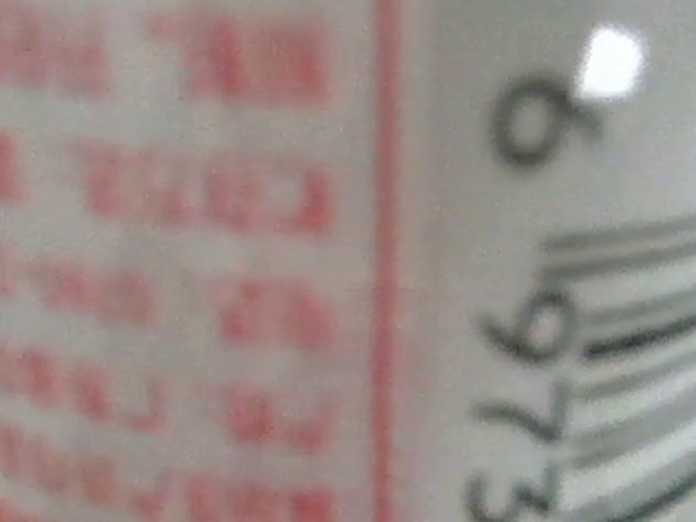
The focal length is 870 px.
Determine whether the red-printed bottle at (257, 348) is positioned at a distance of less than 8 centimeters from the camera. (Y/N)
Y
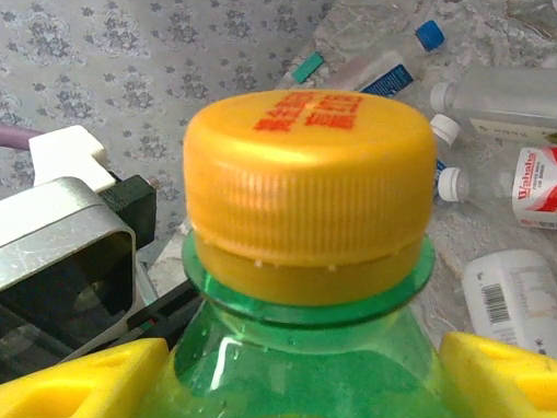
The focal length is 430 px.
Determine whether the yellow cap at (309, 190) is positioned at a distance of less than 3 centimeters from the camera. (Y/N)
N
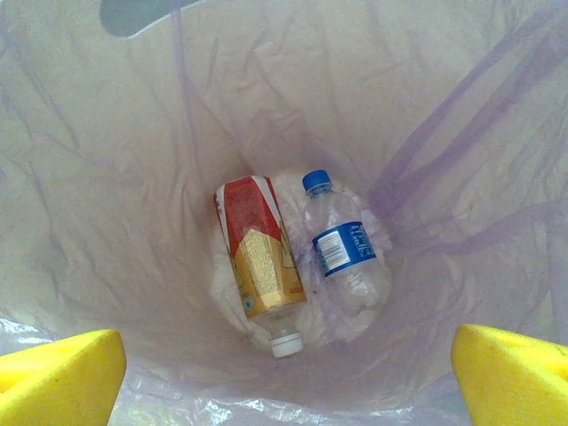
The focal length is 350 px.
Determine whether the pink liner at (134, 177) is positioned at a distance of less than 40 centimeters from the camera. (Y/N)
Y
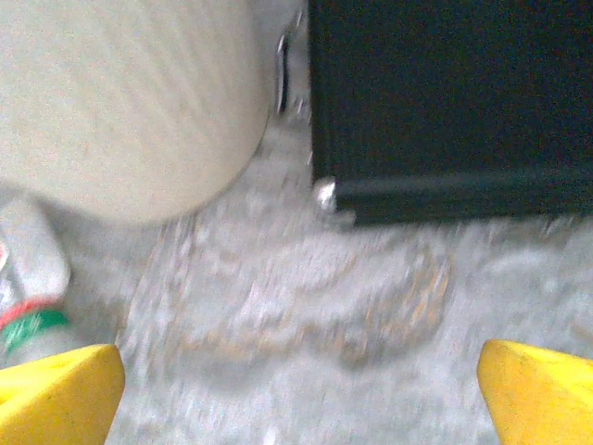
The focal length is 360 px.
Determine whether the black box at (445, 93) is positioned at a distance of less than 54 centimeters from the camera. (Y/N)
Y
